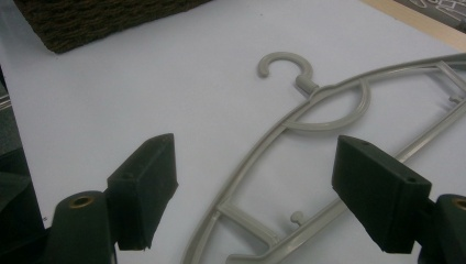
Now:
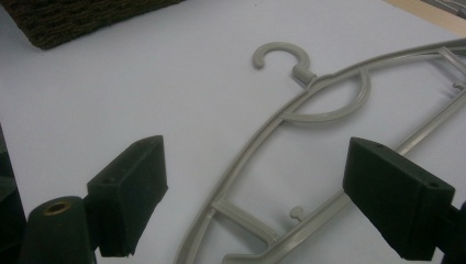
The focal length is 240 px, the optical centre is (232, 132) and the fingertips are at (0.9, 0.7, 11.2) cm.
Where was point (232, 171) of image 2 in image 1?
[236, 176]
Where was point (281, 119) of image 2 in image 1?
[284, 127]
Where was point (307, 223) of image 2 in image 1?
[306, 227]
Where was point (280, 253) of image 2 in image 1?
[281, 255]
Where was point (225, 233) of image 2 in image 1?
[229, 235]
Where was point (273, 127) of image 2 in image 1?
[276, 135]
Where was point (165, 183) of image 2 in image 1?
[175, 180]
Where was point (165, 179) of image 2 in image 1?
[175, 177]
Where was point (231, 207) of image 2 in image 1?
[235, 210]
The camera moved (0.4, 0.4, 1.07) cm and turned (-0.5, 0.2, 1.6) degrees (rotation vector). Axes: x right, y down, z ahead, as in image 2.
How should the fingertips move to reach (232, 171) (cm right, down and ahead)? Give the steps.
Same point in image 1: (236, 176)
Lens distortion: small
Without the rotation = (236, 176) rotated by (0.5, -0.2, -1.6) degrees = (236, 174)
Disparity in x = 236 - 232 = 4 px, too small to triangulate
Depth ≈ 19.5 cm
Right of the camera = (x - centre x) × depth / focal length = (232 - 232) × 19.5 / 240 = 0.0 cm
Down from the camera = (y - centre y) × depth / focal length = (171 - 132) × 19.5 / 240 = 3.2 cm
Offset = (right, down, depth) - fingertips = (0.0, 3.2, 19.5) - (0.9, 0.7, 11.2) = (-0.9, 2.5, 8.3) cm
Would the fingertips close on that exact spot? no
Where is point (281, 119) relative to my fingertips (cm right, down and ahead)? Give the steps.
Same point in image 1: (284, 127)
Lens distortion: small
Without the rotation = (284, 127) rotated by (0.5, -0.2, -1.6) degrees = (283, 123)
Disparity in y = 123 - 119 = 4 px, too small to triangulate
Depth ≈ 22.3 cm
Right of the camera = (x - centre x) × depth / focal length = (281 - 232) × 22.3 / 240 = 4.6 cm
Down from the camera = (y - centre y) × depth / focal length = (119 - 132) × 22.3 / 240 = -1.2 cm
Offset = (right, down, depth) - fingertips = (4.6, -1.2, 22.3) - (0.9, 0.7, 11.2) = (3.7, -1.9, 11.1) cm
Would the fingertips close on that exact spot? no
